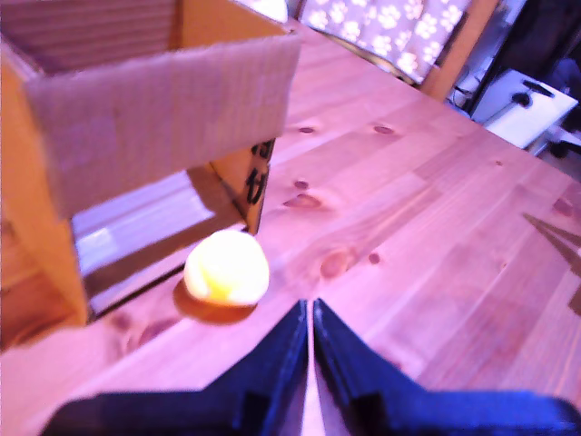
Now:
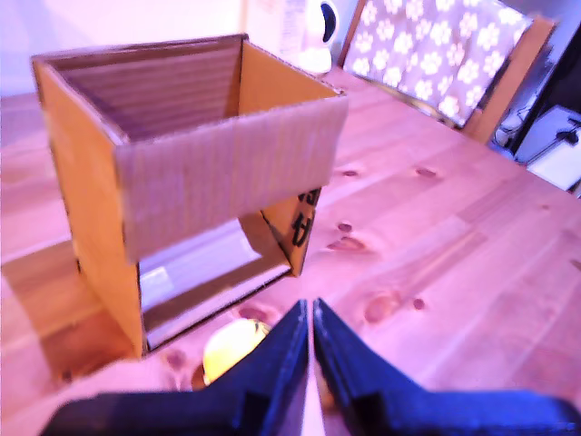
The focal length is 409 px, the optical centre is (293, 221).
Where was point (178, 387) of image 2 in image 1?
[124, 350]
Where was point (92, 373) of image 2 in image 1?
[29, 342]
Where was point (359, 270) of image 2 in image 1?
[316, 227]
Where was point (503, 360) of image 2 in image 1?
[455, 309]
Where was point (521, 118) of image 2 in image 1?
[478, 80]
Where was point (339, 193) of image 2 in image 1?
[296, 150]
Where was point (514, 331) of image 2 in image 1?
[466, 282]
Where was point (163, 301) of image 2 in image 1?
[107, 263]
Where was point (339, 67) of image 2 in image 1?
[296, 19]
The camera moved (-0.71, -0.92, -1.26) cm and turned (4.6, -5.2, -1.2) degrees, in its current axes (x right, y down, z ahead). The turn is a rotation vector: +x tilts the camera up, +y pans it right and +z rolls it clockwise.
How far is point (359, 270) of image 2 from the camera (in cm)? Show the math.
Same point in image 1: (316, 227)
Lens distortion: small
Corrected for the turn = (316, 227) rotated by (-4.6, 5.2, 1.2) degrees = (353, 261)
Parallax in y = 261 - 270 = -9 px, too small to triangulate
Depth: about 38.6 cm
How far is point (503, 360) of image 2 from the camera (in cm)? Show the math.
Same point in image 1: (455, 309)
Lens distortion: small
Corrected for the turn = (455, 309) rotated by (-4.6, 5.2, 1.2) degrees = (501, 353)
Parallax in y = 353 - 360 = -7 px, too small to triangulate
Depth: about 33.5 cm
